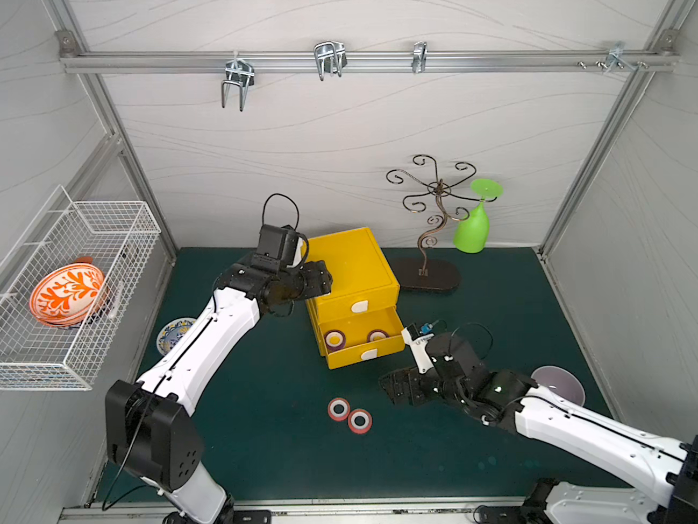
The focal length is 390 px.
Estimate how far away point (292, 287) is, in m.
0.698
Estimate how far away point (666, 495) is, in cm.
43.1
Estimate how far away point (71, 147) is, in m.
0.828
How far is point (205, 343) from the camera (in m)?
0.505
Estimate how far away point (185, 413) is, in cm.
43.6
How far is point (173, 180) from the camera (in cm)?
106.9
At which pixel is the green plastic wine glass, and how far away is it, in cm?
(470, 233), 97.5 cm
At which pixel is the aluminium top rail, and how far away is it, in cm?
(661, 62), 80.6 cm
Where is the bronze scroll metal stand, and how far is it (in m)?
(421, 272), 1.154 m
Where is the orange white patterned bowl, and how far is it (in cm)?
(67, 295), 68.3 cm
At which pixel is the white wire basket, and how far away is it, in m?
(53, 311), 0.657 m
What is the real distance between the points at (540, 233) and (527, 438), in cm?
85.2
